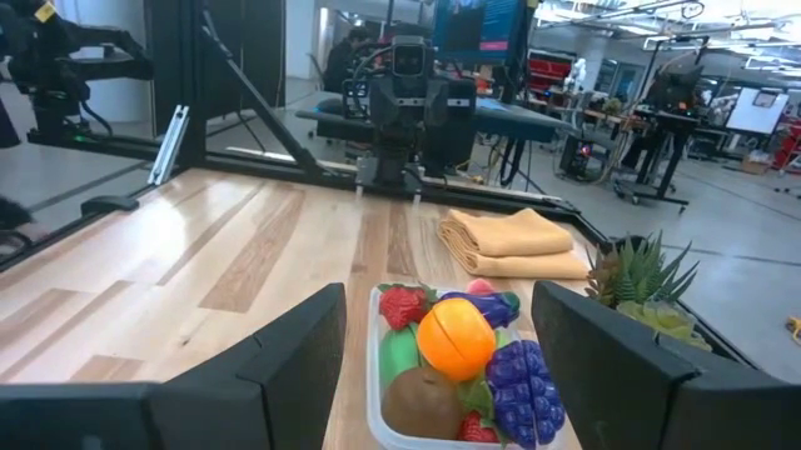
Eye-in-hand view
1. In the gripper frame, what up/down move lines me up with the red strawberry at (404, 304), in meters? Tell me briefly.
Shift 0.11 meters down.
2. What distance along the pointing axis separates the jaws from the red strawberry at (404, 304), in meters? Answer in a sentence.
The approach depth from the fingertips to the red strawberry at (404, 304) is about 0.19 meters.
